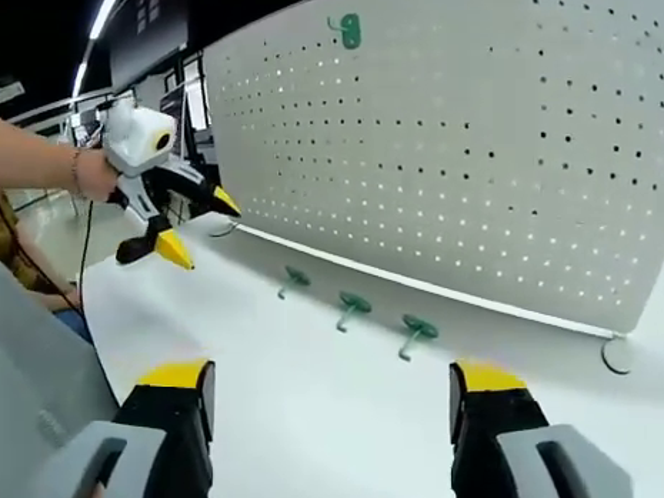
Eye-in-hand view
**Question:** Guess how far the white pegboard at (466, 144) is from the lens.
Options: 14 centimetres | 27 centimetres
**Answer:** 27 centimetres

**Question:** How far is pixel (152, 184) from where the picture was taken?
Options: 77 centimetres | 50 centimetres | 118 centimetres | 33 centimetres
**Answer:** 33 centimetres

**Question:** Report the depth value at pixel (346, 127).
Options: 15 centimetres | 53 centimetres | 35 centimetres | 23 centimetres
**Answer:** 35 centimetres

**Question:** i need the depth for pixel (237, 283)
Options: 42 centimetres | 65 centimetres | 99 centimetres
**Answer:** 42 centimetres

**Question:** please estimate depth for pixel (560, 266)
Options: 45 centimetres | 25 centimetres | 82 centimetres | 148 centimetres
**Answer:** 25 centimetres

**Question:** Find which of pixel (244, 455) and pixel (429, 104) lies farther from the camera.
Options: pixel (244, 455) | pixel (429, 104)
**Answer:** pixel (429, 104)

